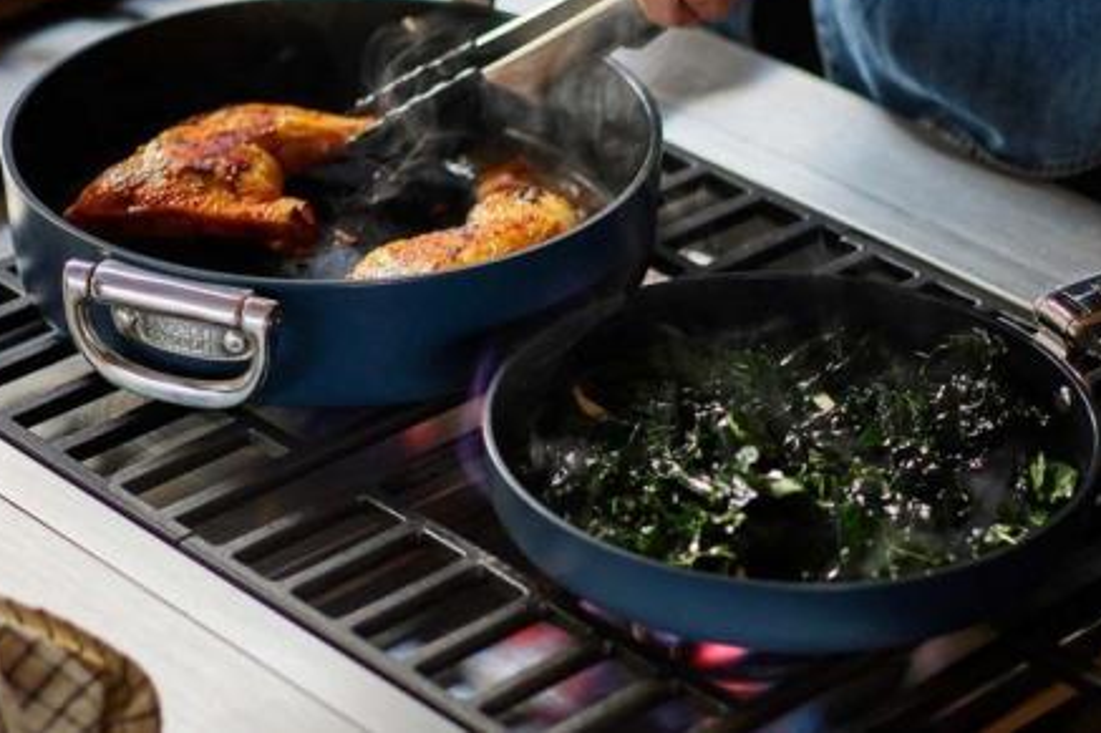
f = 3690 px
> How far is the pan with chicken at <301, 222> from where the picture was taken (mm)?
The camera is 1582 mm from the pan with chicken at <301, 222>.
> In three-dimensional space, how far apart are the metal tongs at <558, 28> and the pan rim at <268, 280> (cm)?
About 25 cm, straight-line.
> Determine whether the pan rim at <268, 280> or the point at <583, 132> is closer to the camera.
Closer: the pan rim at <268, 280>
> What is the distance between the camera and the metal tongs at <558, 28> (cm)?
Around 163 cm.
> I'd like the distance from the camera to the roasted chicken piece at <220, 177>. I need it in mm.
The camera is 1580 mm from the roasted chicken piece at <220, 177>.
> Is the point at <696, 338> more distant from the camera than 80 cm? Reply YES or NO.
YES
